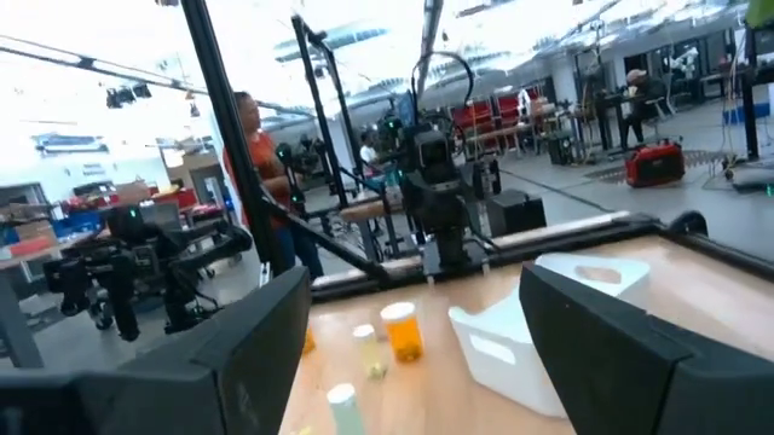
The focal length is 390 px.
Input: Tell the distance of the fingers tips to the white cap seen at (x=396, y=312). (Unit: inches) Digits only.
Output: 16.4
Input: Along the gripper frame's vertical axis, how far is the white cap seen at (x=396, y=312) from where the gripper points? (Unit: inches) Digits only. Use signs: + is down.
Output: 9.4
